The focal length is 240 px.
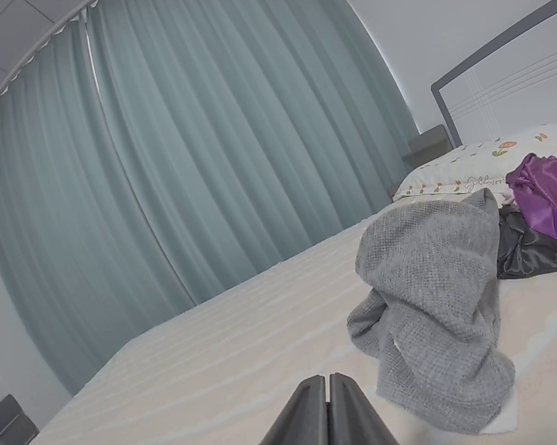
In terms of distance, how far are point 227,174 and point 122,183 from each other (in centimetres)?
66.4

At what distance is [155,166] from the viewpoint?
4.429 ft

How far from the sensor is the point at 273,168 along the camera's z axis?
1344 millimetres

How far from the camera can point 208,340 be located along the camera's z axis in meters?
0.519

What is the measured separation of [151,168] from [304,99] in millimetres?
956

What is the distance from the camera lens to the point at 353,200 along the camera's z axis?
4.455 feet

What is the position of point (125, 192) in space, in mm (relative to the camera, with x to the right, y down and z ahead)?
(-928, -200, 1368)

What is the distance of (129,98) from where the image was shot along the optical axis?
1338 millimetres

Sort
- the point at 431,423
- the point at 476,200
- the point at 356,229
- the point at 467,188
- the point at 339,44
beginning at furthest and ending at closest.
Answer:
the point at 339,44 > the point at 356,229 > the point at 467,188 > the point at 476,200 > the point at 431,423

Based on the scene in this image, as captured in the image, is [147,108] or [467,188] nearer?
[467,188]

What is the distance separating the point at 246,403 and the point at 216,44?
5.657 ft

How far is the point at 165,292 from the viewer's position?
1.374 m

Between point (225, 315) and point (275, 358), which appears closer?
point (275, 358)

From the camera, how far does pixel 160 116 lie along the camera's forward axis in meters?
1.340

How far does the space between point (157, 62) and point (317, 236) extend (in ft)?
4.841

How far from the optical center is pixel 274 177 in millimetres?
1339

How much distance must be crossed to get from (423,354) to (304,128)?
1.367 metres

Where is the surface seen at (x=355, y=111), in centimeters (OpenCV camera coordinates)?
(44.0, -68.0, 134.8)

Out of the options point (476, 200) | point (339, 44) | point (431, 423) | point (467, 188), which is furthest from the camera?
point (339, 44)

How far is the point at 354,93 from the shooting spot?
1336 mm

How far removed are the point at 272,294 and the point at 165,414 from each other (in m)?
0.392

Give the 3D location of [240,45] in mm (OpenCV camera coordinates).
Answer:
(-265, -1070, 1309)

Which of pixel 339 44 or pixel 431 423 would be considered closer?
pixel 431 423
